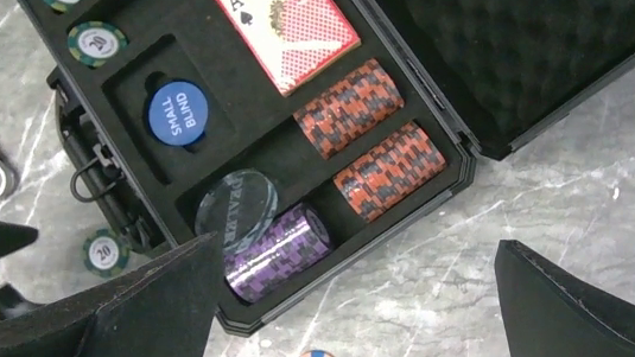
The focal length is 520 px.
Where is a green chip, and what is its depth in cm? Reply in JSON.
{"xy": [95, 40], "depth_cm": 38.3}
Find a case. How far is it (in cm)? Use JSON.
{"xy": [508, 1], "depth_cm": 29.8}
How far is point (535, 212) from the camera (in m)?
0.39
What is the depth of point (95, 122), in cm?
37.1
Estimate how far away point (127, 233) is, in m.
0.40
